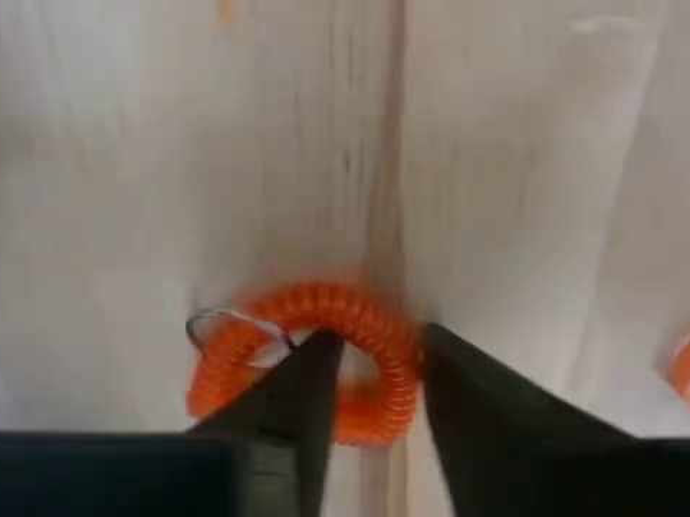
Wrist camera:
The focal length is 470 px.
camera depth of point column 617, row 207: 8.7cm
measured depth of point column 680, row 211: 8.9cm
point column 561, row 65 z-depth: 7.4cm
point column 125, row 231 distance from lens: 8.0cm
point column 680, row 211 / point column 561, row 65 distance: 4.0cm
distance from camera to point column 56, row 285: 8.3cm
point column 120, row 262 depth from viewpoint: 8.2cm
